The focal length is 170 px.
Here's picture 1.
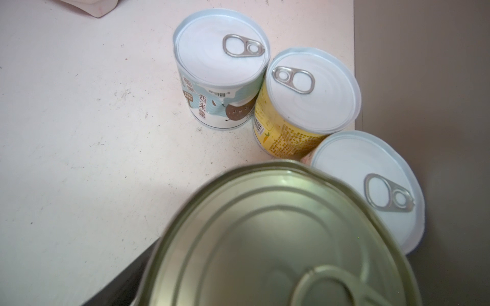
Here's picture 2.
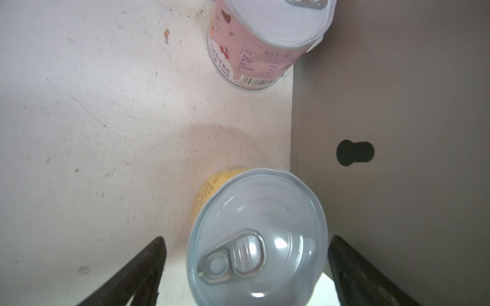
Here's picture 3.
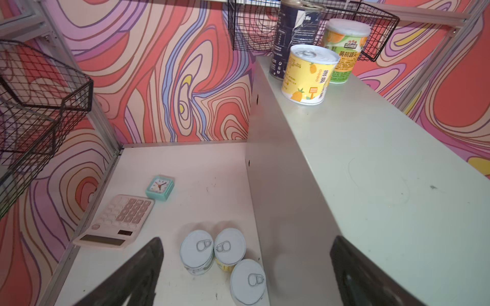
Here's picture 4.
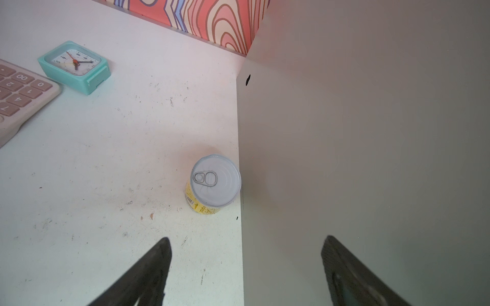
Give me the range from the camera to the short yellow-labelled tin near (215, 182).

24.3 cm.

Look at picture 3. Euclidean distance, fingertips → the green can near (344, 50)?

35.0 cm.

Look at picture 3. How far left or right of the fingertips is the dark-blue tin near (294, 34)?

Right by 8.1 cm.

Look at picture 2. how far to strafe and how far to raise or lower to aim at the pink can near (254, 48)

Right by 0.6 cm; up by 9.3 cm.

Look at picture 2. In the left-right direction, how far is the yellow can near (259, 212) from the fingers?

Right by 0.7 cm.

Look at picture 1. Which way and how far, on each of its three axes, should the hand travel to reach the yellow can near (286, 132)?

Right by 3.2 cm; up by 3.9 cm; forward by 6.3 cm.

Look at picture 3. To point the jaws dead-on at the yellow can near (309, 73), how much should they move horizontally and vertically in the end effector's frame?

Right by 9.4 cm; up by 6.9 cm.

